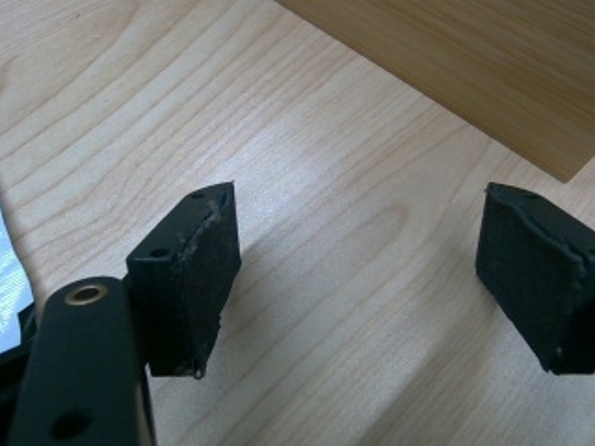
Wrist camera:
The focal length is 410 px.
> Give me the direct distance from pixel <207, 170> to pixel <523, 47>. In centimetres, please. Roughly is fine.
9 centimetres
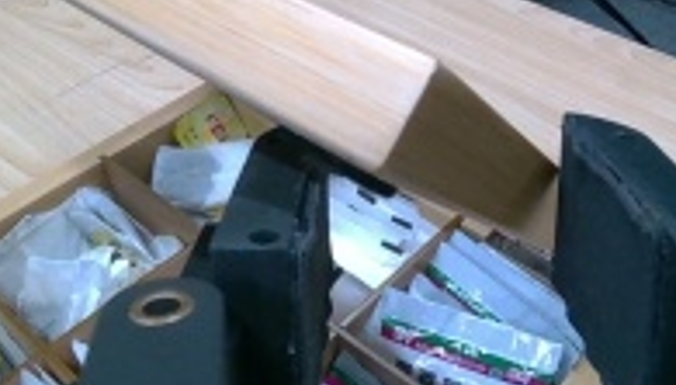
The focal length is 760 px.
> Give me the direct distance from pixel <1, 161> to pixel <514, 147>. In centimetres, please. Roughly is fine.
42 centimetres
